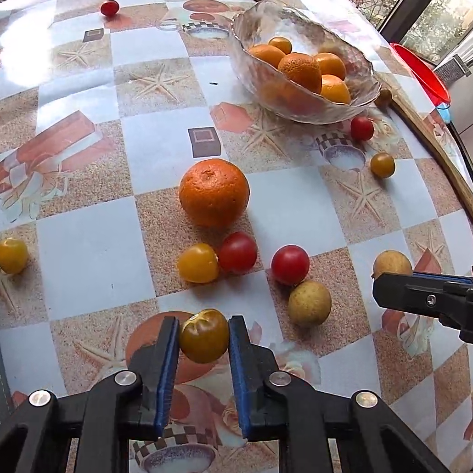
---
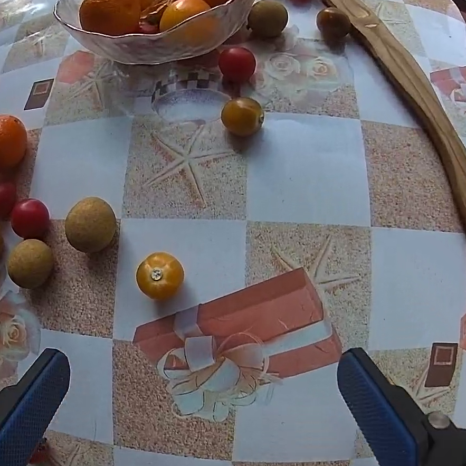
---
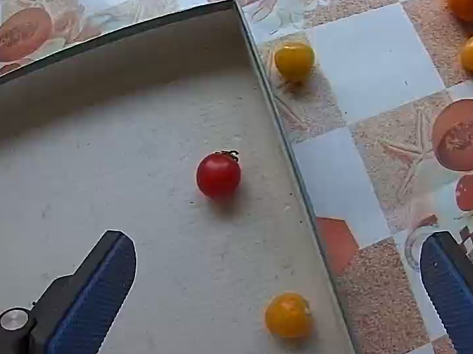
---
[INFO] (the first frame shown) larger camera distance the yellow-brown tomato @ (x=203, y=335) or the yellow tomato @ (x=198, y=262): yellow tomato
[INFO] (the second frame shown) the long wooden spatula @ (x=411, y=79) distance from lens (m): 0.143
